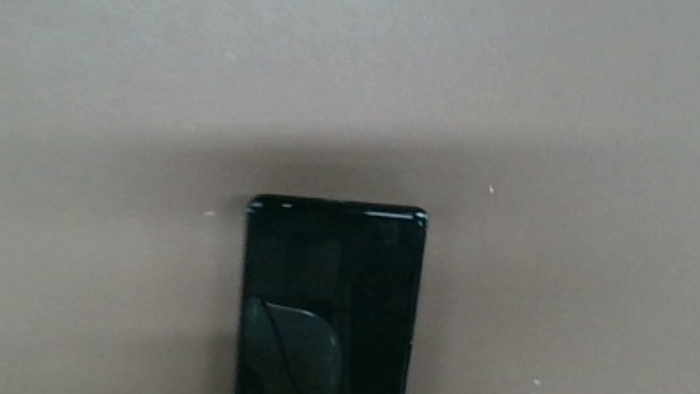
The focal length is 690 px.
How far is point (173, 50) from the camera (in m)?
0.26
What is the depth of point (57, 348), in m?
0.29
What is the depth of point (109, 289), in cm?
28.0
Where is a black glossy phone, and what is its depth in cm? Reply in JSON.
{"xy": [332, 270], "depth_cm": 26.8}
